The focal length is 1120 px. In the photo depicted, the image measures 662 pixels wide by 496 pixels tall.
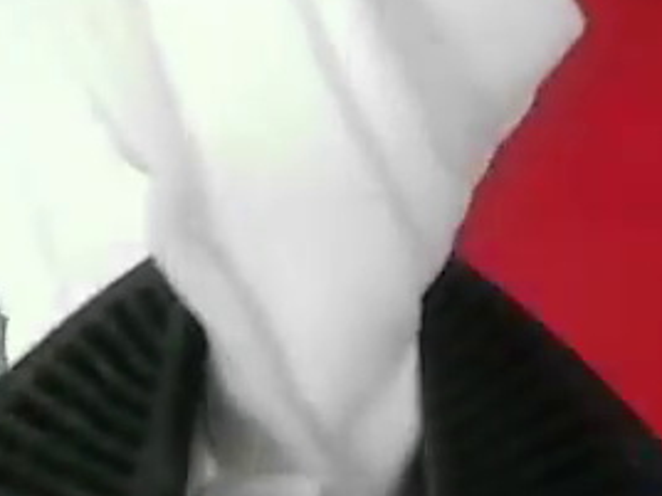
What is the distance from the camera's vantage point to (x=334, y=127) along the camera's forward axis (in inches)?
4.25

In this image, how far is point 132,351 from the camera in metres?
0.108

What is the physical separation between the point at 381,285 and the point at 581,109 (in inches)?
5.22

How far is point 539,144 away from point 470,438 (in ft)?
0.475

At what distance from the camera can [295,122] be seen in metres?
0.108

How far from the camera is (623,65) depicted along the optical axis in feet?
0.749

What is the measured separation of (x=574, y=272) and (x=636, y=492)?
0.153 metres

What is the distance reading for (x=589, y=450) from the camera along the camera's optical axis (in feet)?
0.320

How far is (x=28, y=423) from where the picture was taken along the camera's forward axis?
9.9 cm

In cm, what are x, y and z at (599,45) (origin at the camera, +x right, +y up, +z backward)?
(5.5, 4.2, -22.7)

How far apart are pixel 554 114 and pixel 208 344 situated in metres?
0.137

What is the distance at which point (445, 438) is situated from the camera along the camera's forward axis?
10.1 centimetres

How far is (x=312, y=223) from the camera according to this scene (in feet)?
0.365

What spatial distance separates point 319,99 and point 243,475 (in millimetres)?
41

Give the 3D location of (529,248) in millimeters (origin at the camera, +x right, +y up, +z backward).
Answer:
(43, 0, -243)

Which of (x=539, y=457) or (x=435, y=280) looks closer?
(x=539, y=457)

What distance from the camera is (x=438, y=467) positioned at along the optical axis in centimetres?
9.8

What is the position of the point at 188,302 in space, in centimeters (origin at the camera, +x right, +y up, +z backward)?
(-1.4, -0.5, -11.5)
